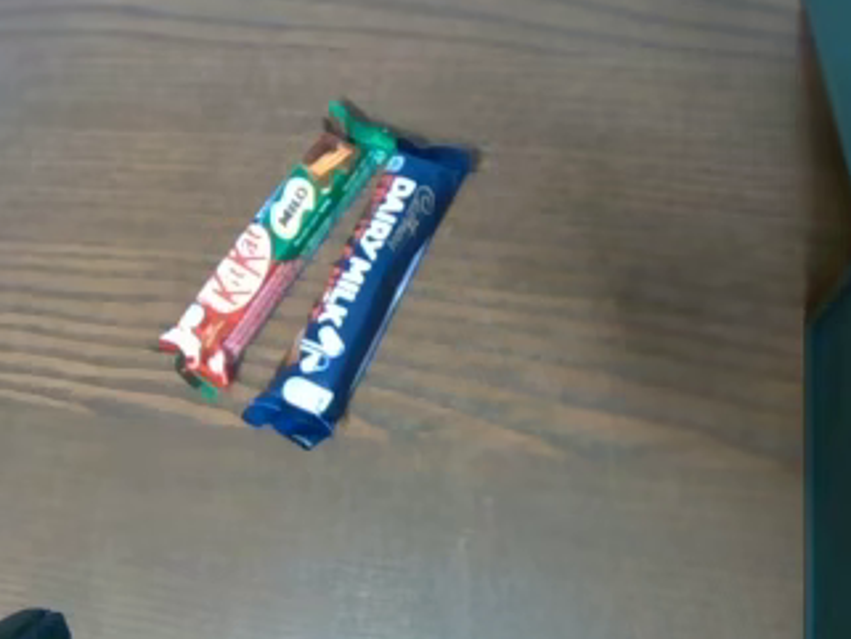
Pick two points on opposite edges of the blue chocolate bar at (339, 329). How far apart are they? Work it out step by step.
Real size ~ 14.3 cm
Edges: (283, 433), (439, 146)
Size in the image = sqrt((439 - 283)**2 + (433 - 146)**2) = 327 px
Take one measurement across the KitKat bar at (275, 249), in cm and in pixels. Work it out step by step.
Real size ~ 14.0 cm
Edges: (184, 375), (369, 123)
Size in the image = sqrt((369 - 184)**2 + (375 - 123)**2) = 313 px
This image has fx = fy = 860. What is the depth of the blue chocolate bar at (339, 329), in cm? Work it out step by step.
Distance from the camera = focal length * real size / size in the image = 860 * 14.3 / 327 = 37.6 cm
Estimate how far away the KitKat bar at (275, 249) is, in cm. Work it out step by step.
Distance from the camera = focal length * real size / size in the image = 860 * 14.0 / 313 = 38.5 cm
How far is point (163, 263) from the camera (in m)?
0.401
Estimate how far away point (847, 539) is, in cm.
29.2
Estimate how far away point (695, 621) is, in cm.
33.1
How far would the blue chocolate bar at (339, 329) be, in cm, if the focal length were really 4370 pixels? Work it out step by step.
Distance from the camera = focal length * real size / size in the image = 4370 * 14.3 / 327 = 191.1 cm
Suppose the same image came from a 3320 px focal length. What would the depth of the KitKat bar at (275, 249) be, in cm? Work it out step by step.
Distance from the camera = focal length * real size / size in the image = 3320 * 14.0 / 313 = 148.5 cm
